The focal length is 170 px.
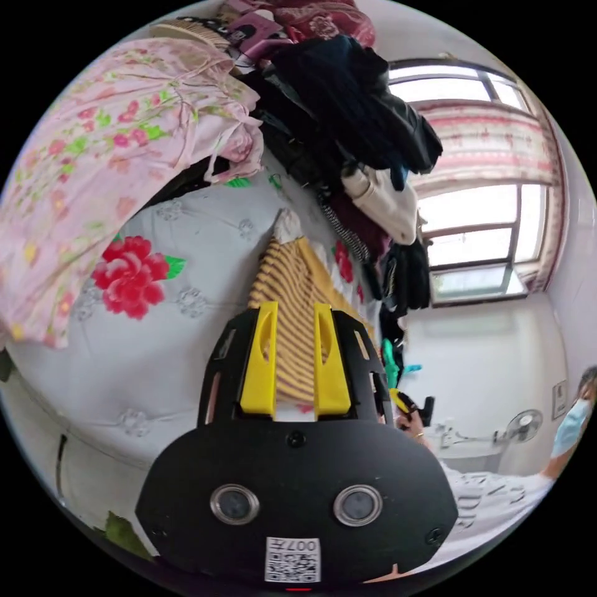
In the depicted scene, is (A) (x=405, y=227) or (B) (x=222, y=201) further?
(A) (x=405, y=227)

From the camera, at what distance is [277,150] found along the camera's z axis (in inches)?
11.76

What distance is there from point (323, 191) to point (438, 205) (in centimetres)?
168.3

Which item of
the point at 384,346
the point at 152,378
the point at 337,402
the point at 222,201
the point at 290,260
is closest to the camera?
the point at 337,402

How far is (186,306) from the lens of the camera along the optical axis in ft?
0.548

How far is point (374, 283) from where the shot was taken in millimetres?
779

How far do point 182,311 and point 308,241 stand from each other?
0.998 feet

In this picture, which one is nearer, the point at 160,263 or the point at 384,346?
the point at 160,263

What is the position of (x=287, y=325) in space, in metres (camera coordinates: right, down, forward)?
(-0.021, 0.034, 0.272)

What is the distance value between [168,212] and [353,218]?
1.467ft

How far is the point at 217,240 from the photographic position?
0.205 meters

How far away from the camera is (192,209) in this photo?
176mm

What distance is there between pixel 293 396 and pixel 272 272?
19.7cm

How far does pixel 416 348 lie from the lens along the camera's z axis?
2.219 m

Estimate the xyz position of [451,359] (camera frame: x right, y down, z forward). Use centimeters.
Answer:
(204.5, 75.3, 177.3)

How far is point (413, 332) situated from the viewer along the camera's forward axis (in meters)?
2.368

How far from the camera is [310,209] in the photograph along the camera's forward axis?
41.6 cm

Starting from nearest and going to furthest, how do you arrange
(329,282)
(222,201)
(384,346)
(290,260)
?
(222,201), (290,260), (329,282), (384,346)

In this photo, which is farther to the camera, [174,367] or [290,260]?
[290,260]

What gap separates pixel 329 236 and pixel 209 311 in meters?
0.410

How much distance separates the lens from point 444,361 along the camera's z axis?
6.027ft

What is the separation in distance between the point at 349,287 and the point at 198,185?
1.649 feet

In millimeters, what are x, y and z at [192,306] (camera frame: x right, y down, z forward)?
(-121, 3, 173)
